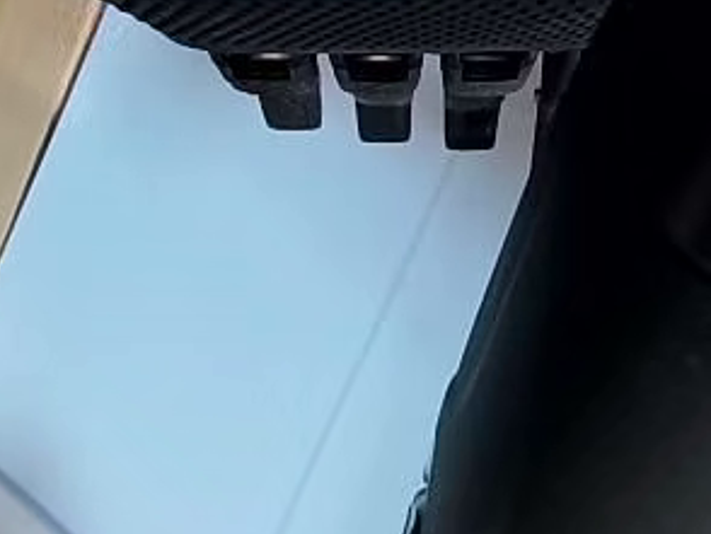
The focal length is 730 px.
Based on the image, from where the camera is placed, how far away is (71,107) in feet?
1.112

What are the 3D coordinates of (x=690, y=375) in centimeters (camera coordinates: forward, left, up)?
(5.4, -2.5, -0.8)

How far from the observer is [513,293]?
0.214 ft

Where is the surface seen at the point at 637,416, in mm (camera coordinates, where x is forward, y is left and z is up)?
(58, -23, -12)

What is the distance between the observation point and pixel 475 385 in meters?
0.072

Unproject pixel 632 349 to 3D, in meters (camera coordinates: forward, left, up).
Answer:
(0.056, -0.022, -0.006)

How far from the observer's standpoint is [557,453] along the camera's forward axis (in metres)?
0.064

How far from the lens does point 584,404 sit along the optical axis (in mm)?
60

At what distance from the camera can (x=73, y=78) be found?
1.113ft

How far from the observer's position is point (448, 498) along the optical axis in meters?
0.078

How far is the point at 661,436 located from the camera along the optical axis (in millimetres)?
58

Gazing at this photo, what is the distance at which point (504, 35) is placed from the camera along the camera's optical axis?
0.080 m
